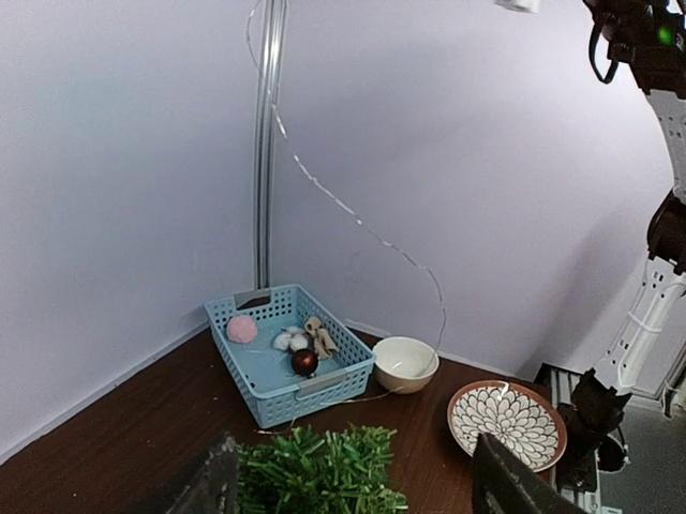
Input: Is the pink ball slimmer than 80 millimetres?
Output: Yes
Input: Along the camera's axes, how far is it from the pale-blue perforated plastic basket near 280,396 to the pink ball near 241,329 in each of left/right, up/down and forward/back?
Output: Left 114 millimetres / up 61 millimetres / forward 197 millimetres
